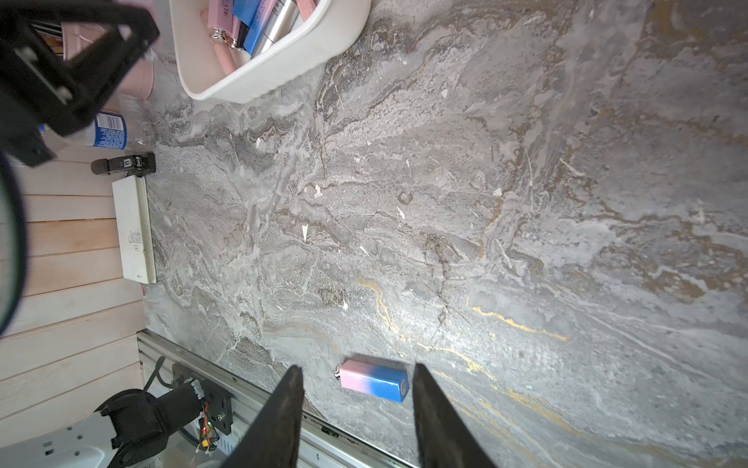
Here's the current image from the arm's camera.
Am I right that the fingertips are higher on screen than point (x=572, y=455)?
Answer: yes
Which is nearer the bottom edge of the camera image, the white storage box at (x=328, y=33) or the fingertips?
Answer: the fingertips
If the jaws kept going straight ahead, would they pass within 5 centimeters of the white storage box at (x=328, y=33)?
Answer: no
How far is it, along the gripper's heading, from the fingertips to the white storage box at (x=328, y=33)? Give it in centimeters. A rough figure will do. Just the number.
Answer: 20
